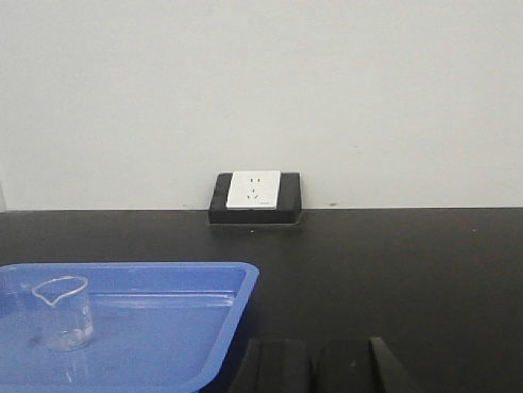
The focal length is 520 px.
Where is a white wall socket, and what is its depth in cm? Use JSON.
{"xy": [254, 189], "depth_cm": 90.1}
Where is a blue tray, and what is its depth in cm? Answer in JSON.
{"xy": [164, 316], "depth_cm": 56.5}
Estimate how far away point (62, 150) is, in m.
0.97
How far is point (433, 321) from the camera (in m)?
0.54
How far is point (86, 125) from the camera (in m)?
0.95
